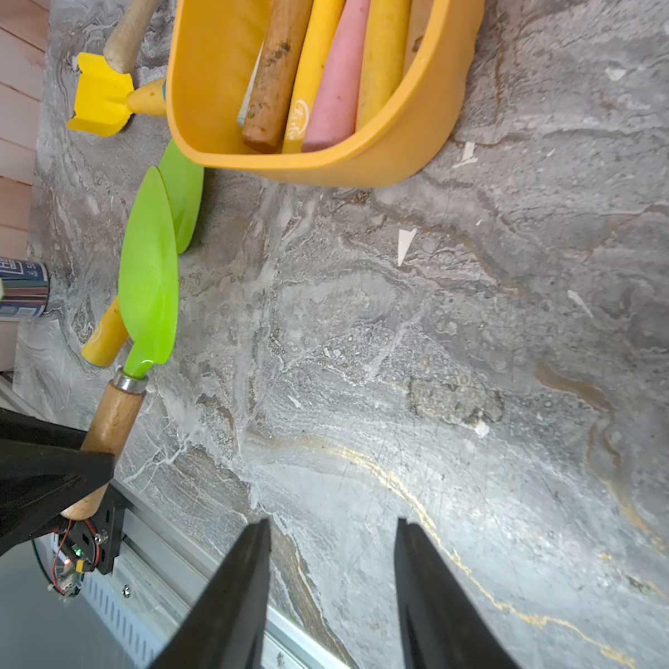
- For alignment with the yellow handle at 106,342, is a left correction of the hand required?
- yep
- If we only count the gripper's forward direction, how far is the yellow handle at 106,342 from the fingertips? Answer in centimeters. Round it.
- 21 centimetres ahead.
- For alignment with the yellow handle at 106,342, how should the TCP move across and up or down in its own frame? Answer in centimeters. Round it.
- You'd move 19 centimetres to the left and 6 centimetres down.
